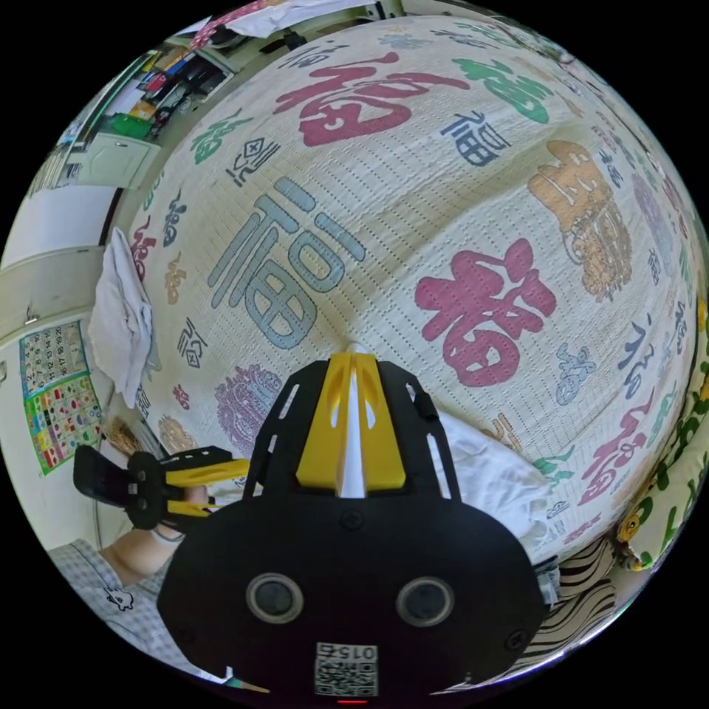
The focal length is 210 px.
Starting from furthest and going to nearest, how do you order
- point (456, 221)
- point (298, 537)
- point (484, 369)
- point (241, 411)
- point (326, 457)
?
point (241, 411) > point (484, 369) > point (456, 221) > point (326, 457) > point (298, 537)

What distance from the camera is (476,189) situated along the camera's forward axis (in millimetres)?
118

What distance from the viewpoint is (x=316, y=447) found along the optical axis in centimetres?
6.9

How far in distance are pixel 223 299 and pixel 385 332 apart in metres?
0.177

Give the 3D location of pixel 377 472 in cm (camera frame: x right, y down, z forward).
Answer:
(0.7, 3.6, 6.1)

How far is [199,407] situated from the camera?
25.5cm

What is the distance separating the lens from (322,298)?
17.3cm

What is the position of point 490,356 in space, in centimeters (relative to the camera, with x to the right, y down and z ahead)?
(11.1, -0.4, 15.2)

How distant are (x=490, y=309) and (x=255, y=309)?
0.212 metres

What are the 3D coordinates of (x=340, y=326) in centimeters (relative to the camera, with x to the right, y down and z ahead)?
(-1.4, -3.0, 17.5)

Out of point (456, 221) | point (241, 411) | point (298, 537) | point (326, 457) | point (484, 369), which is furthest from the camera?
point (241, 411)

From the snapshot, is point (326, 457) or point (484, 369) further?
point (484, 369)

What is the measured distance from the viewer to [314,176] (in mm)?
143

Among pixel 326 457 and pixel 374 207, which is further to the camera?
pixel 374 207

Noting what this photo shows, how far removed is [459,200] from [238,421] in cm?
33.0

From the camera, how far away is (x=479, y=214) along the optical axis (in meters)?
0.123

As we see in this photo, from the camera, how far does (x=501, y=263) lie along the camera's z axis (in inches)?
5.12

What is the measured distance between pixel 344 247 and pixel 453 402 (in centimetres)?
16.2

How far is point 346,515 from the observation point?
0.152 feet

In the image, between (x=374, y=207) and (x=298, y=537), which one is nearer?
(x=298, y=537)

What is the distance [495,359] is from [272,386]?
0.214m

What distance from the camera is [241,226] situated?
170 millimetres

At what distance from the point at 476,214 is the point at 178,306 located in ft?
1.155
